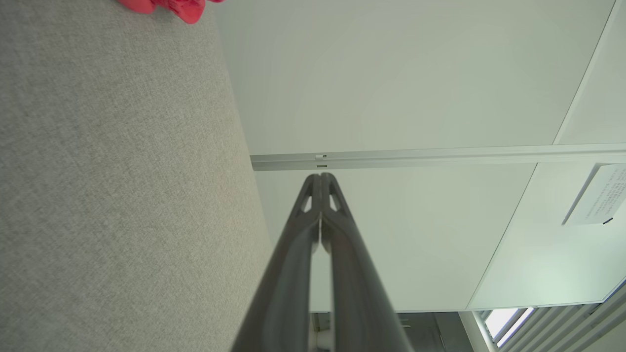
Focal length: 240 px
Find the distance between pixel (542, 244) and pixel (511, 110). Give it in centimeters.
69.1 cm

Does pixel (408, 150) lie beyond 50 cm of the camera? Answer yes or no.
Yes

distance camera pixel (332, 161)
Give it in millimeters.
823 mm

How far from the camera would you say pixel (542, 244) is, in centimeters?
98.1 cm

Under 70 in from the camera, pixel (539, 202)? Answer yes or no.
Yes

